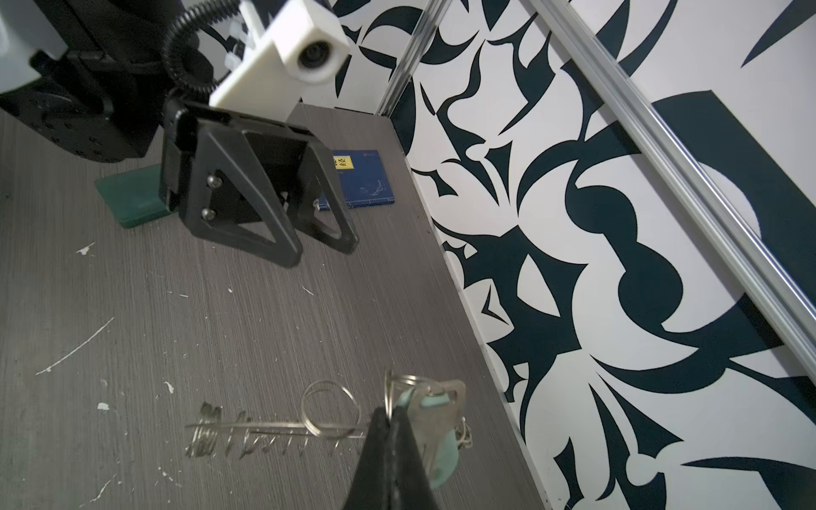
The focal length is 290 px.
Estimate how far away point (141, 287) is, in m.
0.388
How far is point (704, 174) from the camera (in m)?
0.332
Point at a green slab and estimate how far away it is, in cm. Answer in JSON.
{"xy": [128, 190], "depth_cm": 41.2}
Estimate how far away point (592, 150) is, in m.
0.440
